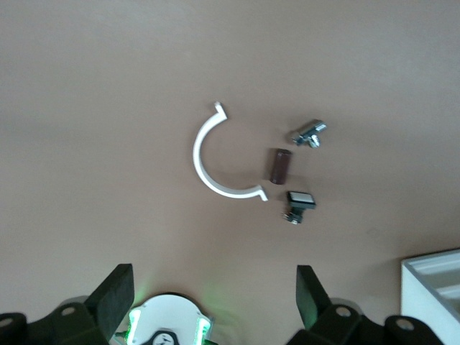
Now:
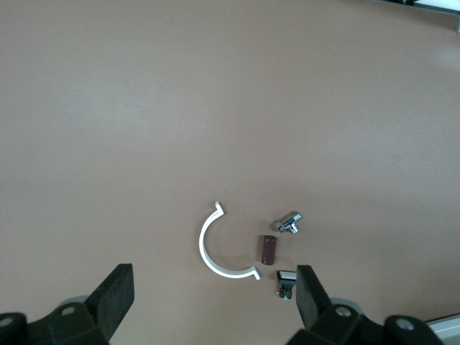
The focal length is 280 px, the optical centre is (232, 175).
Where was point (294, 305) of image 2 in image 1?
[302, 230]
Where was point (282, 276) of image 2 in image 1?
[294, 198]
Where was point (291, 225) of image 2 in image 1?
[311, 137]
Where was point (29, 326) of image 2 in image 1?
on the gripper
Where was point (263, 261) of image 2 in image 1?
[272, 180]
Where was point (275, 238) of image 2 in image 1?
[290, 153]
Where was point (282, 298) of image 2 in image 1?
[290, 222]
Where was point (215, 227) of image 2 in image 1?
[215, 135]
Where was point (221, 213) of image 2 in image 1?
[223, 117]
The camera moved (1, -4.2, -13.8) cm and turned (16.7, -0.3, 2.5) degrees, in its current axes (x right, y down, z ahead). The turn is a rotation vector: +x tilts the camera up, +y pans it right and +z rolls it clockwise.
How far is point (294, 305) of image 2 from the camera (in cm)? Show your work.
Match in image 1: (302, 230)
Lens distortion: small
With the camera's turn undone = (302, 230) rotated by (-16.7, 0.3, -2.5) degrees = (316, 319)
Shift in x = 316 - 294 = 22 px
Pixels from centre = 316 - 232 = 84 px
Depth = (focal length * move right - pixels from centre * move ahead) / shift = (280 * 1 - 84 * (-13.8)) / 22 = (280 - (-1159.2)) / 22 = 1439.2 / 22 = 65.4 cm
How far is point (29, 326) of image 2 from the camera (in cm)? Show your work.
Match in image 1: it moves with the camera, so can't triangulate
Estimated depth ≈ 10.2 cm
